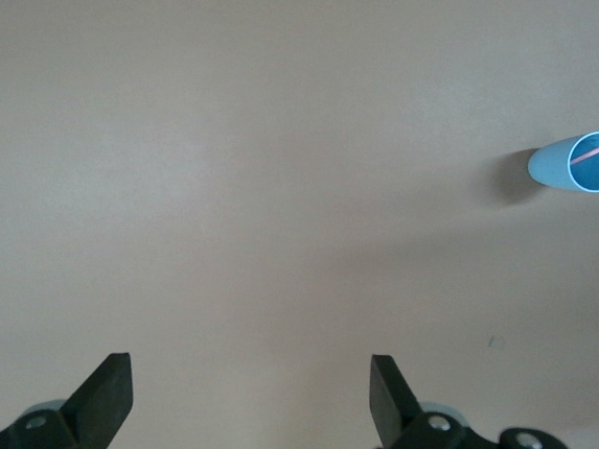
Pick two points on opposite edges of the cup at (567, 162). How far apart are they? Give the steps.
Actual size ~ 6.6 cm
Opposite edges: (567, 139), (567, 189)
Size in pixels = 189 - 139 = 50 px
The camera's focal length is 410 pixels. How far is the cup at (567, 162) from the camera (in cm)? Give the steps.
Distance from the camera = focal length * actual size / size in pixels = 410 * 6.6 / 50 = 54.1 cm
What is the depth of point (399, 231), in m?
0.627
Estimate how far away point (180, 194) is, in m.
0.619
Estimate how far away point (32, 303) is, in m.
0.637
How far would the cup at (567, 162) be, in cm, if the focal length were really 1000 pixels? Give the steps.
Distance from the camera = focal length * actual size / size in pixels = 1000 * 6.6 / 50 = 132.0 cm
